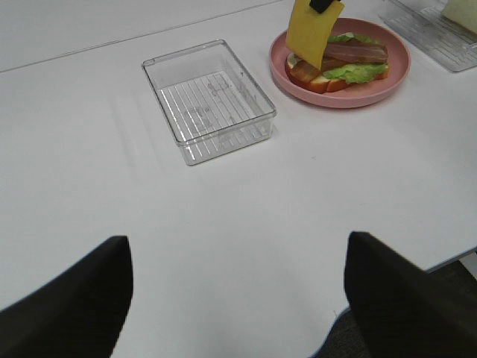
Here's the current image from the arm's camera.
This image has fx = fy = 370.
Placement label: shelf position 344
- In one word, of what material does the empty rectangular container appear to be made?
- Metal
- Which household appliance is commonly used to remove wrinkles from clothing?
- An iron
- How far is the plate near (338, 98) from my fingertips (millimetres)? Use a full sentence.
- Distance from the claw tips to the plate near (338, 98) is estimated at 424 millimeters.
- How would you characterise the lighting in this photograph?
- The scene is brightly and evenly lit.
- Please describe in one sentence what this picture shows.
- A yellow slice is held above a partly assembled sandwich on a round pink plate, with an empty wire basket nearby on a white table.
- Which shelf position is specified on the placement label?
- Shelf position 344
